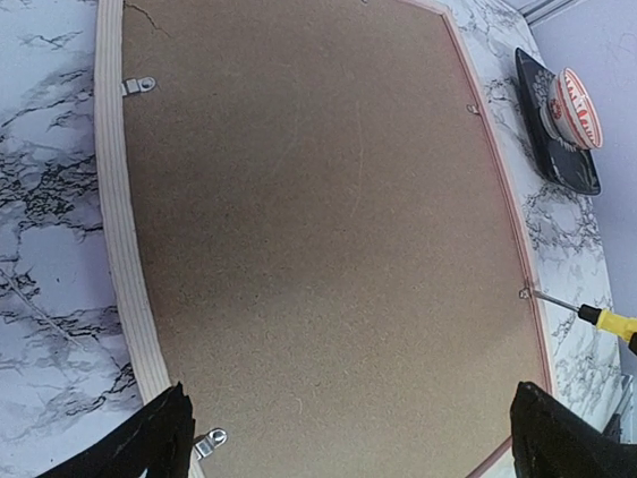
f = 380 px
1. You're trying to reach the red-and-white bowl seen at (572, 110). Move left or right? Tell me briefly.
Right, as far as I can tell.
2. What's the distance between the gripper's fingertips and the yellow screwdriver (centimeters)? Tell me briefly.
26.2 cm away.
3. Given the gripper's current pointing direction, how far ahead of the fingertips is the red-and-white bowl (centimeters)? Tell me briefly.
Approximately 34.4 cm.
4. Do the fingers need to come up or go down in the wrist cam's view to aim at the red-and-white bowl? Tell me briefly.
In the picture, up.
